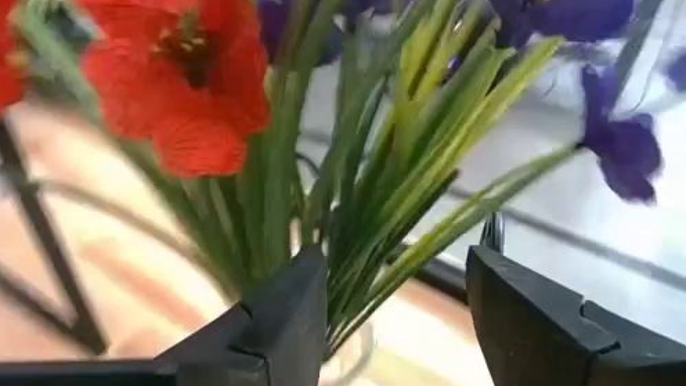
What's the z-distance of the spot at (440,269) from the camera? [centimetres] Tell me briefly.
Around 36.3 cm.
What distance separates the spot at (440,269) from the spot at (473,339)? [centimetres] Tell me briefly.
6.2 cm
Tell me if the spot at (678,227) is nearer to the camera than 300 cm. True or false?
true
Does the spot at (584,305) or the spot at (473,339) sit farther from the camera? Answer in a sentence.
I think the spot at (473,339).
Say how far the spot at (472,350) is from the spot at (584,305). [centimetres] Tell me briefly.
Roughly 26.4 cm in a straight line.
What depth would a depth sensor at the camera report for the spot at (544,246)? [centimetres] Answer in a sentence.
I'd say 162.7 cm.
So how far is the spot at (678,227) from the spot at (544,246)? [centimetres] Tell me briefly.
Just about 61.8 cm.
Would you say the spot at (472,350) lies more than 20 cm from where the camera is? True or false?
true
